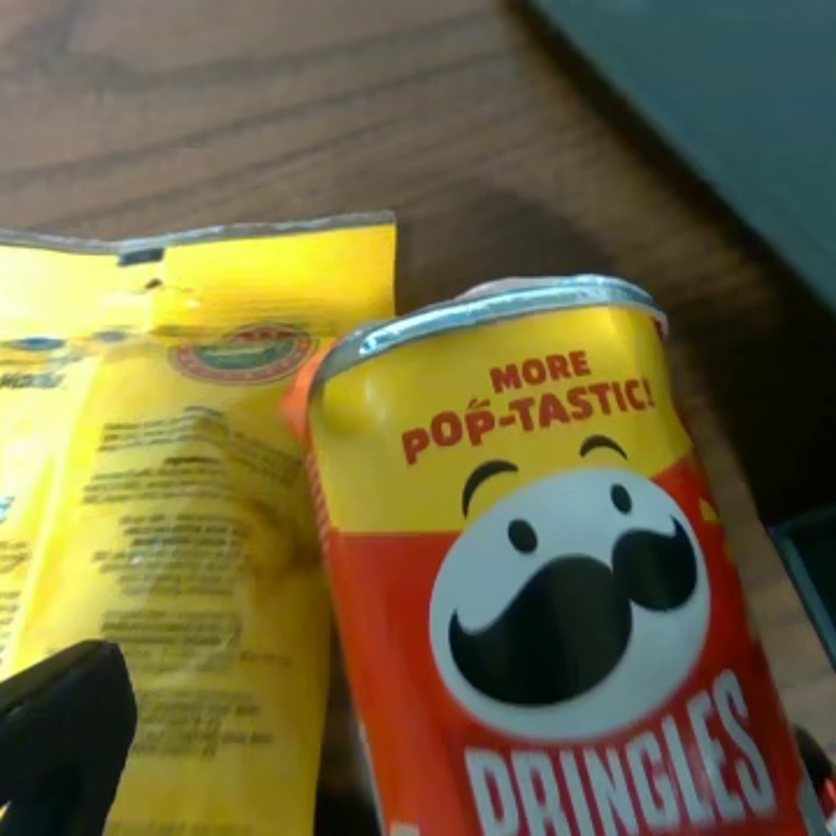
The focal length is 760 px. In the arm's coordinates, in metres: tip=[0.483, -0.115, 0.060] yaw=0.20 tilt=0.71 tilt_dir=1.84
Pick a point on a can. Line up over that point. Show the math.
Can: at (567, 704)
Where the gripper would land: (477, 684)
Offset right in the picture ≈ 0.012 m
Offset up in the picture ≈ -0.002 m
Picture right, in the arm's axes = (cos(yaw), sin(yaw)) = (cos(0.20), sin(0.20)) = (0.980, 0.199)
Picture up, in the arm's axes = (-sin(yaw), cos(yaw)) = (-0.199, 0.980)
Move = offset right × picture right + offset up × picture up = 0.012 × (0.980, 0.199) + (-0.002) × (-0.199, 0.980) = (0.012, 0.000) m
Goal = tip + move = (0.483, -0.115) + (0.012, 0.000) = (0.495, -0.115) m
Distance to move = √(0.012² + 0.000²) = 0.012 m
Lined up already (within 0.02 m)? 0.012 < 0.02, so yes
